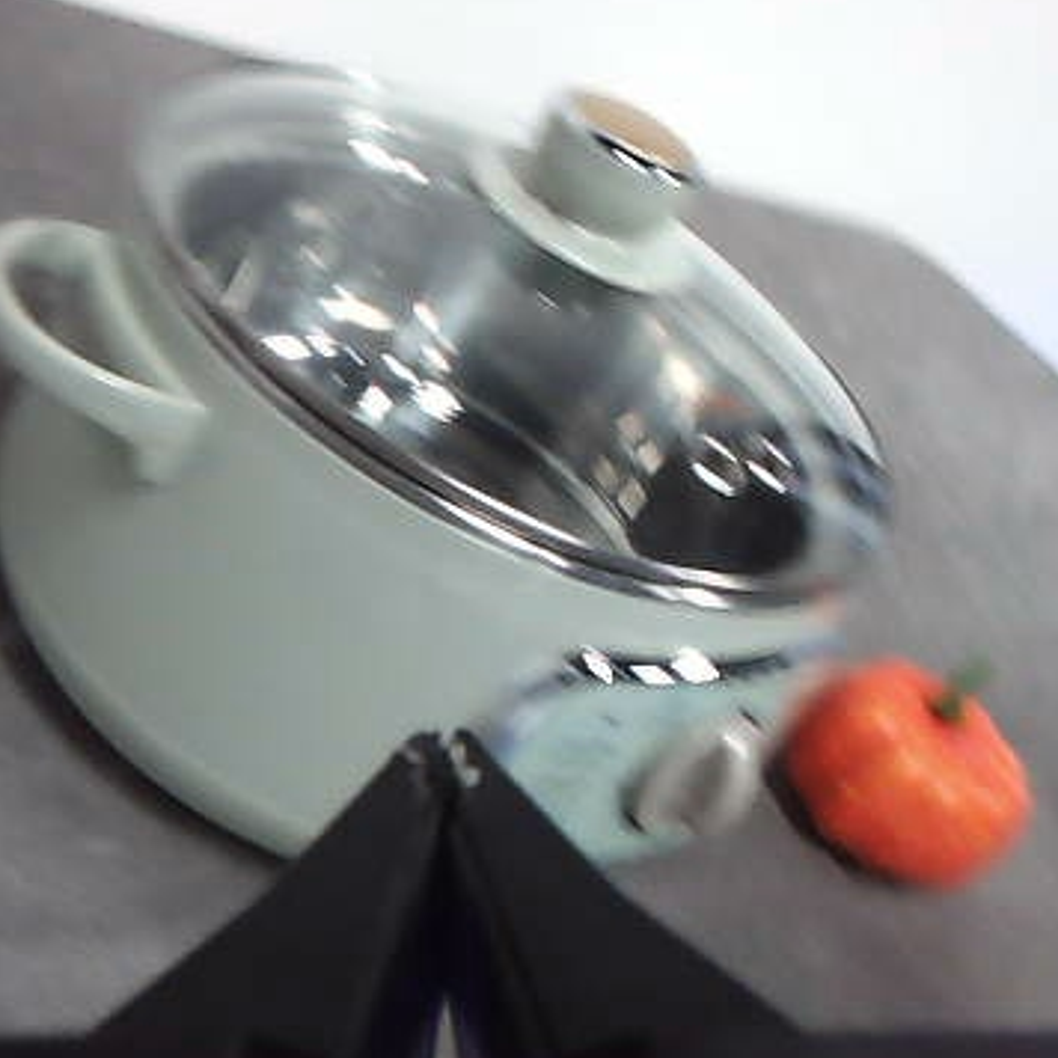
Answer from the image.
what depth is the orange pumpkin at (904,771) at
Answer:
approx. 0.463 m
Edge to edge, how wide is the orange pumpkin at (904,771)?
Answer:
approx. 0.078 m
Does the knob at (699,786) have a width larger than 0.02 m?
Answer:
yes
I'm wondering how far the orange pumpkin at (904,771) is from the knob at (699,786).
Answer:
approx. 0.159 m
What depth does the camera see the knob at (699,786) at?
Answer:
approx. 0.336 m
